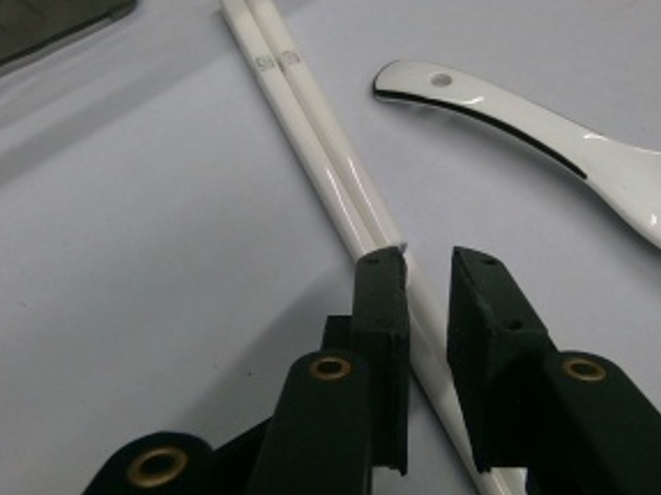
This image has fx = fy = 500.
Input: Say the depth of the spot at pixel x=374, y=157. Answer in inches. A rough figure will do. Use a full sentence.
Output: In this image, the depth of the spot at pixel x=374, y=157 is roughly 6 inches.
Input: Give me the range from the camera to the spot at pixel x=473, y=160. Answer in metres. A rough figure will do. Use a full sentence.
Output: Seen from the camera, the spot at pixel x=473, y=160 lies at a depth of 0.15 metres.
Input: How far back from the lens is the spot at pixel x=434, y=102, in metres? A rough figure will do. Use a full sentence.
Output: Looking through the camera, the spot at pixel x=434, y=102 is about 0.15 metres away.
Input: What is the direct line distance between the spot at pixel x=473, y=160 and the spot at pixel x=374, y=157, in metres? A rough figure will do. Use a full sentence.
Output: The vector from the spot at pixel x=473, y=160 to the spot at pixel x=374, y=157 has a length of 0.03 metres.
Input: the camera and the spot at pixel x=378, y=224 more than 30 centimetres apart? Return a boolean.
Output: false
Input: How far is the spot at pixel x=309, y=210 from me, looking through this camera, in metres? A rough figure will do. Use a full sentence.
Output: Looking through the camera, the spot at pixel x=309, y=210 is about 0.13 metres away.
